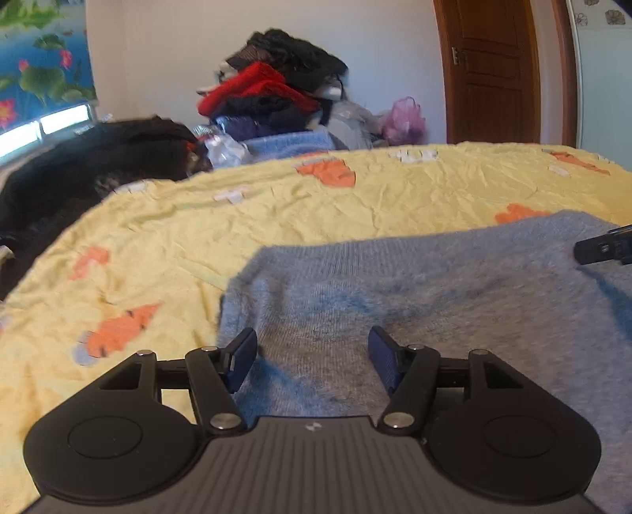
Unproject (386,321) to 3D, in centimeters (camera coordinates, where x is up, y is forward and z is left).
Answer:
(-3.5, 17.3, -4.5)

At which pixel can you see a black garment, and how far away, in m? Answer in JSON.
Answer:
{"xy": [91, 166], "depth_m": 0.532}

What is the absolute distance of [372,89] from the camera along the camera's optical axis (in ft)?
6.214

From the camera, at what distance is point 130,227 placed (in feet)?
1.253

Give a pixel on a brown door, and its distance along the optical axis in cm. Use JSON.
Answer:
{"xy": [490, 71], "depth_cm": 159.9}

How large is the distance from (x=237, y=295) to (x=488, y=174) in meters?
0.408

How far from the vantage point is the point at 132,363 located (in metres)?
0.081

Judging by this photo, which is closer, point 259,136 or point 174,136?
point 174,136

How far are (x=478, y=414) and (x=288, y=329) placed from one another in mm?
129

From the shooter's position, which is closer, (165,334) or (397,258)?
(165,334)

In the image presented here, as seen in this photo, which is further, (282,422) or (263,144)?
(263,144)

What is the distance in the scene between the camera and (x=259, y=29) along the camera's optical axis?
1698mm

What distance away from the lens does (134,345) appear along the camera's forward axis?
0.190 metres

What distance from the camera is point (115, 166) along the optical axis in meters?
0.568

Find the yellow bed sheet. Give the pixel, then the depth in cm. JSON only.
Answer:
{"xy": [276, 221], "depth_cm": 33.6}

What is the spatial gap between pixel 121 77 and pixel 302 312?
2.869 meters

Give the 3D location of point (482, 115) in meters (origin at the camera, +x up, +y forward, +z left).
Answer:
(1.134, 1.804, -1.305)

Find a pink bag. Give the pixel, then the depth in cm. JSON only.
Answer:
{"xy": [402, 118], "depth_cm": 171.7}

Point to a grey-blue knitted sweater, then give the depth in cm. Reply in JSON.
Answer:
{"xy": [434, 300], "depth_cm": 17.9}

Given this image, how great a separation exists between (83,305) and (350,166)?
0.444 meters

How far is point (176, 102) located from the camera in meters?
2.063

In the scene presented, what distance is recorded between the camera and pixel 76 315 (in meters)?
0.227
